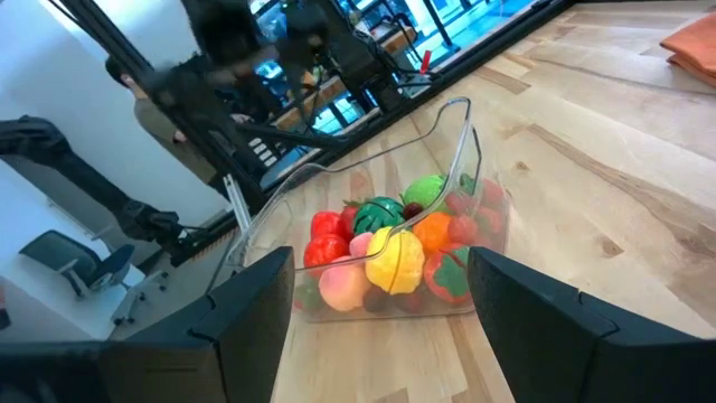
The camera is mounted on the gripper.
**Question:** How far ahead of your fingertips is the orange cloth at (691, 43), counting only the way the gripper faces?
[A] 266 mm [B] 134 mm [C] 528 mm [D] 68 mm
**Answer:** A

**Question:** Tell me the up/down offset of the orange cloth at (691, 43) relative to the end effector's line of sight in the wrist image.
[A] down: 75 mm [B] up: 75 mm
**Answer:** B

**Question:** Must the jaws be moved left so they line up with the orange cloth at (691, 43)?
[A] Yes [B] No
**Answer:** B

